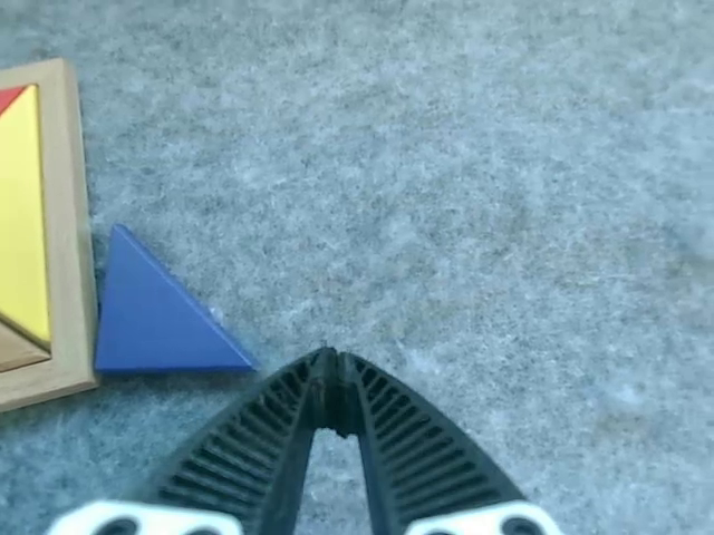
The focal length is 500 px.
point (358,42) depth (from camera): 19.5 centimeters
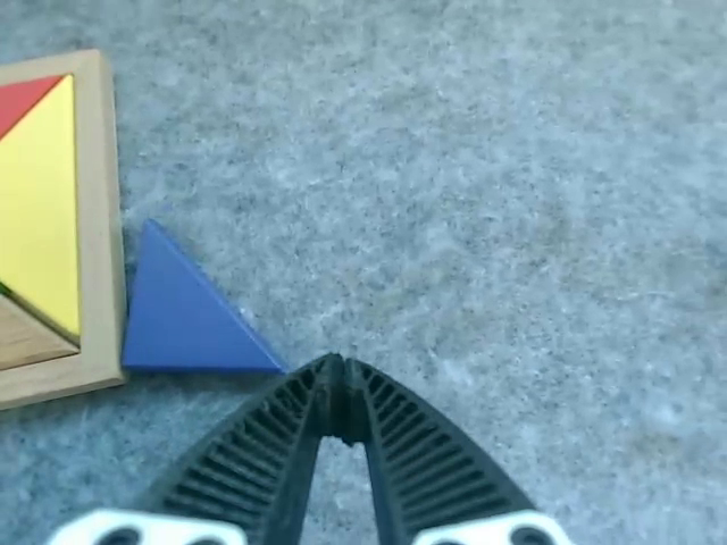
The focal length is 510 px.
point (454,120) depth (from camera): 18.4 centimeters
